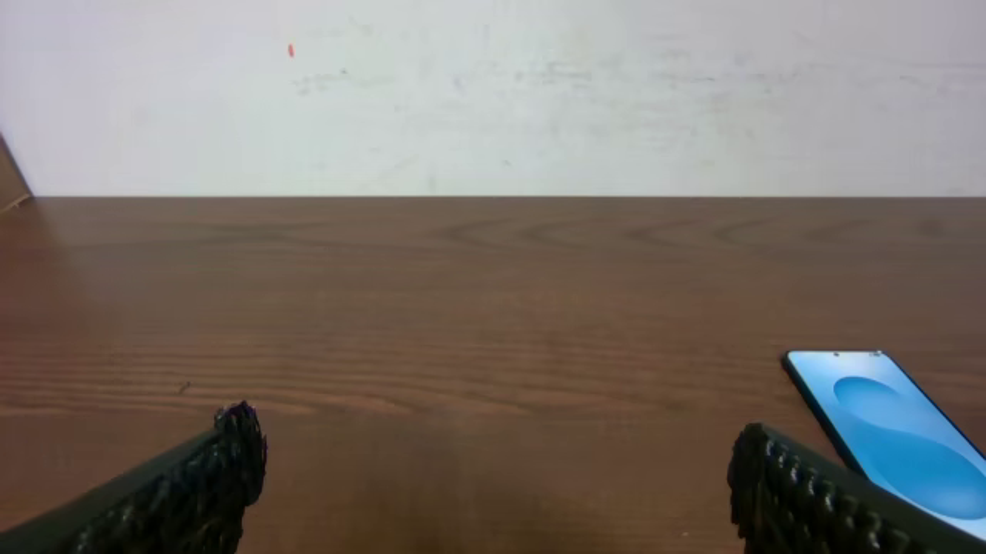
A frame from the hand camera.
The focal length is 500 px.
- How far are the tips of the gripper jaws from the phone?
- approx 315 millimeters
